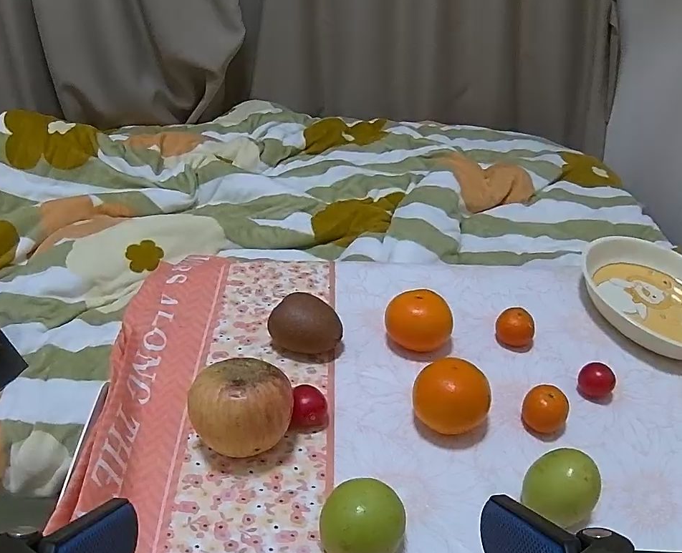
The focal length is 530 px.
If you stretched a string from the surface at (x=119, y=284) straight to the surface at (x=286, y=24), how long would it be? No need to be exact.
=> roughly 96 centimetres
Judging by depth only, is the surface at (x=49, y=464) nearer to the viewer than the surface at (x=286, y=24)? True or false?
=> true
what depth is the surface at (x=320, y=285) at
No need to be exact.
=> roughly 53 centimetres
What distance is the surface at (x=589, y=165) from the camera at? No need to be exact.
=> roughly 128 centimetres
Which one is deeper in the image, the surface at (x=332, y=378) or the surface at (x=119, y=284)?
=> the surface at (x=119, y=284)
Estimate the camera's range to the surface at (x=459, y=177). No need to be exact.
=> roughly 108 centimetres
